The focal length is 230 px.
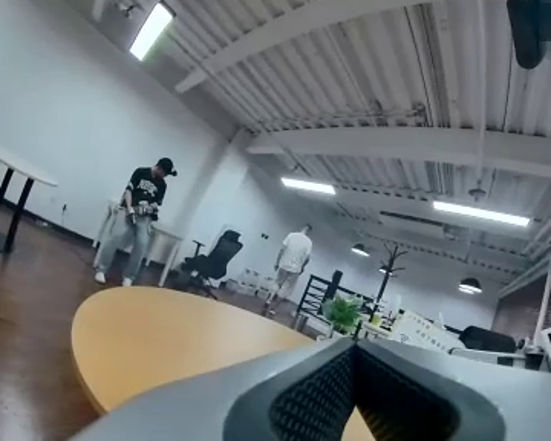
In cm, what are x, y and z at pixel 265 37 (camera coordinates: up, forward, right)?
(169.2, 189.8, -19.3)

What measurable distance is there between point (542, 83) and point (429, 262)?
13.860 feet

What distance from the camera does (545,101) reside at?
95.5 centimetres

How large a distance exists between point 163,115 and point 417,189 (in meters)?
4.467

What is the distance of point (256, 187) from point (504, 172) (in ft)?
14.917

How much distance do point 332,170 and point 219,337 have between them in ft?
13.608

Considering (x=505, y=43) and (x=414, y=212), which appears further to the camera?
(x=414, y=212)

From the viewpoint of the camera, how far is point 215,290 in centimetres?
440.9

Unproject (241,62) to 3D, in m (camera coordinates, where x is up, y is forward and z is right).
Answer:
(2.027, 2.771, -0.547)

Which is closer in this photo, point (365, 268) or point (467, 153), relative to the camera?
point (467, 153)

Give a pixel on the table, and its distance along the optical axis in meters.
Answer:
(159,333), 0.669 meters

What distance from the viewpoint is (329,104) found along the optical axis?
2754mm

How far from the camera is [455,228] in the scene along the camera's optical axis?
3.610 m

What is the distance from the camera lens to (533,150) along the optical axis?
1251mm

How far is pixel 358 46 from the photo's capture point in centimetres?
175.7

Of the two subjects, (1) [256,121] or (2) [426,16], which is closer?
(2) [426,16]

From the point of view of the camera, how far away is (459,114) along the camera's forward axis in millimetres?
1725

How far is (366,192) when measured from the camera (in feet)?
14.303
